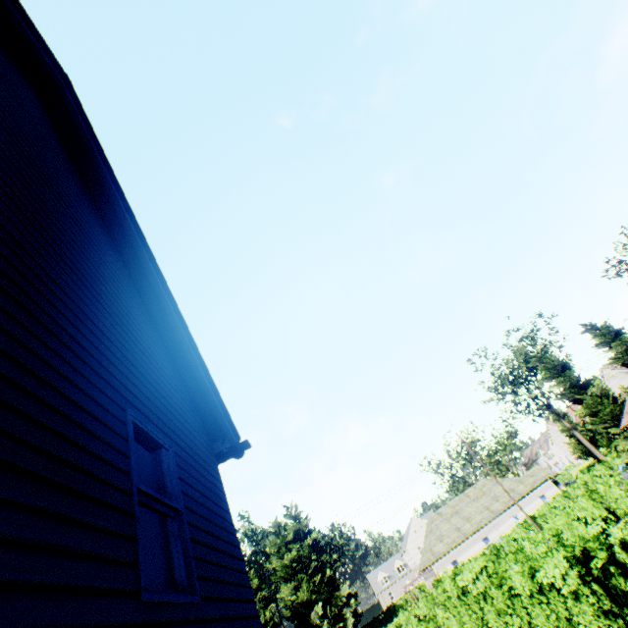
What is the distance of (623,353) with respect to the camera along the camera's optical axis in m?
25.8

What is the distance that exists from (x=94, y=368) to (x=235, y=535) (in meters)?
3.61

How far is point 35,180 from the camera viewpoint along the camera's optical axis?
3.40 metres

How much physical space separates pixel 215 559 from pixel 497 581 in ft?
44.3

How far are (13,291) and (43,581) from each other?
1.79m

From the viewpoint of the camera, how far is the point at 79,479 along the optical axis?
2.02m

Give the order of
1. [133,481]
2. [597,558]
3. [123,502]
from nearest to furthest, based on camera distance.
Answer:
[123,502], [133,481], [597,558]

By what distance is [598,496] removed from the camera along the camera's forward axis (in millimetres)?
19922

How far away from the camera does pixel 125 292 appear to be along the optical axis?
4754mm

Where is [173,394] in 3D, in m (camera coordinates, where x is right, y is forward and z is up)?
(-2.18, 4.85, -1.25)

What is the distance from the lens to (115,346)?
11.5ft

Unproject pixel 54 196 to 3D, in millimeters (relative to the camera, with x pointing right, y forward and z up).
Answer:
(-3061, 3703, 1383)

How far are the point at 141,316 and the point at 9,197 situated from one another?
2598 millimetres

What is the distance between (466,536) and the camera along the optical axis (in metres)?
40.0

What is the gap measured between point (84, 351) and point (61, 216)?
1.91 meters

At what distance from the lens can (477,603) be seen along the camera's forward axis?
13.5 meters

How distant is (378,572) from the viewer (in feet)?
256

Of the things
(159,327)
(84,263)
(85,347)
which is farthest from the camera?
(159,327)

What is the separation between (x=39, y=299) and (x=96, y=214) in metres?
3.37

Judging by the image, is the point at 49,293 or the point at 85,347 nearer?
the point at 49,293

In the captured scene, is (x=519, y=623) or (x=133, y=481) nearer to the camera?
(x=133, y=481)

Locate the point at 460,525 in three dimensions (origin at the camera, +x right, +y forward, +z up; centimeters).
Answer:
(1962, 4200, -2828)
